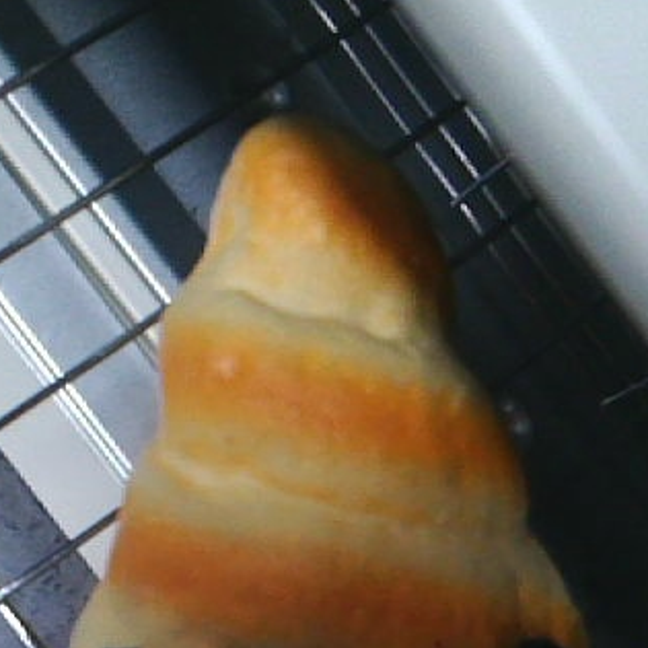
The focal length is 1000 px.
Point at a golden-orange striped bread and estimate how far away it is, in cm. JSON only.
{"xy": [326, 583], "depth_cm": 10.7}
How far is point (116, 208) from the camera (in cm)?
21.5
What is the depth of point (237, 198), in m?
0.131
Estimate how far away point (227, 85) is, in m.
0.235
